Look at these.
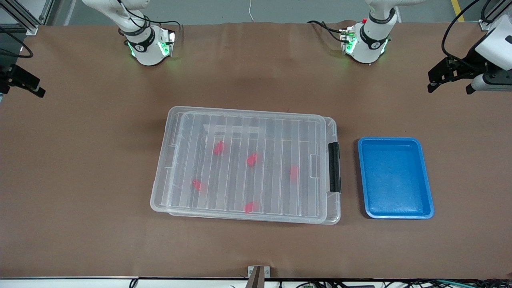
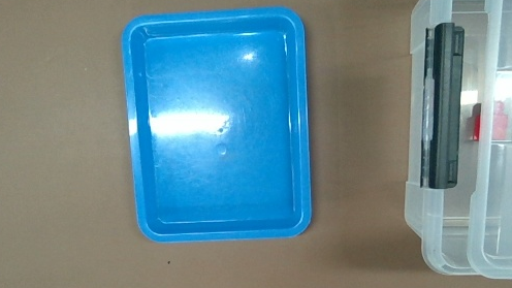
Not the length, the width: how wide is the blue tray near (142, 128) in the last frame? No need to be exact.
Around 0.27 m.
